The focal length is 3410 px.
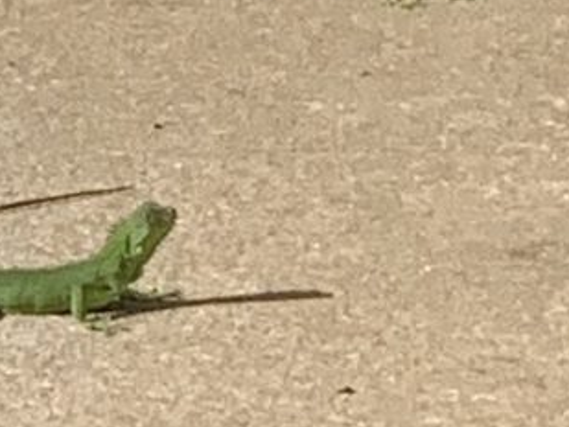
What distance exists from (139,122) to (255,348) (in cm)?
108

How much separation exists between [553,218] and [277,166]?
537 millimetres

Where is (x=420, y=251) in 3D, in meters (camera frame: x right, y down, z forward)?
(0.24, 0.07, 5.94)

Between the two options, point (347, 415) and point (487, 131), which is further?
point (487, 131)

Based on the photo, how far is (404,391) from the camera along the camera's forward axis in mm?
5392

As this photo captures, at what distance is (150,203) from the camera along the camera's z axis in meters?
5.76

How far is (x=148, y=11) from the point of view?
23.4 feet

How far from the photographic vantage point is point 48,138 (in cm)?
640

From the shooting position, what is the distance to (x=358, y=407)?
17.5 ft

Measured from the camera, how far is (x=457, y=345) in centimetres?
558

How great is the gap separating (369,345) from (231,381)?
10.9 inches

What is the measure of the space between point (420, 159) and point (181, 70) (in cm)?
65

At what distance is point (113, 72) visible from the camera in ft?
22.1

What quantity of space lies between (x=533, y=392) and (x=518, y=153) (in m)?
1.07

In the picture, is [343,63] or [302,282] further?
[343,63]

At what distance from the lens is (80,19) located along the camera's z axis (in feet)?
23.1

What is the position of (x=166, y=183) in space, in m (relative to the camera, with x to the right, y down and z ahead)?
(-0.21, -0.06, 6.19)

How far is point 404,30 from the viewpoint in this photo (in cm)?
707

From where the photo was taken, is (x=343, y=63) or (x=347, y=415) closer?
(x=347, y=415)

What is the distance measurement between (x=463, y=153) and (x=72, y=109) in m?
0.77

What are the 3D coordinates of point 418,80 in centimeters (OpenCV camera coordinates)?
(27, -27, 678)
